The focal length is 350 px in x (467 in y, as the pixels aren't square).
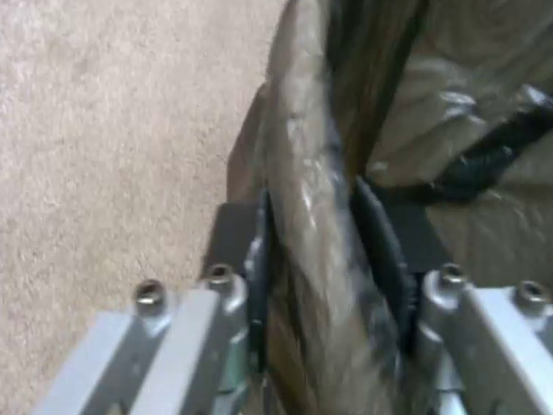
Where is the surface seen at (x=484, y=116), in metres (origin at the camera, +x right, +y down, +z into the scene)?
(0.121, -0.040, 0.207)

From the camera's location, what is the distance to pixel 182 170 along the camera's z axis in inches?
13.69

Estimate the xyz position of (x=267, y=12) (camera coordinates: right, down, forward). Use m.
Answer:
(-0.011, -0.197, 0.475)

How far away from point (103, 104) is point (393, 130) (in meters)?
0.27

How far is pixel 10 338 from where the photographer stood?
9.74 inches

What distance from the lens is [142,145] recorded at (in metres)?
0.34

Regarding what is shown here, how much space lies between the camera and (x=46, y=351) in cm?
25.3

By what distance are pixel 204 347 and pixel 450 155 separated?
19.1 centimetres

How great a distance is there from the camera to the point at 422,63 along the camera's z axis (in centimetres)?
20.5

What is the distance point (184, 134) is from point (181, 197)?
5.6cm

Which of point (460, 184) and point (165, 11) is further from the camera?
point (165, 11)

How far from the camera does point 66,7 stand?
1.141 ft

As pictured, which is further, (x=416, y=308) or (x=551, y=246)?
(x=551, y=246)

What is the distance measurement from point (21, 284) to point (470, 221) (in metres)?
0.32

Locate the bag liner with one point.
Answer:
(312, 223)

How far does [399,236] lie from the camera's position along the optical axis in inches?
3.88

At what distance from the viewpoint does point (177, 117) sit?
0.36m

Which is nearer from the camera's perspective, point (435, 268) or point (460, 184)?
point (435, 268)
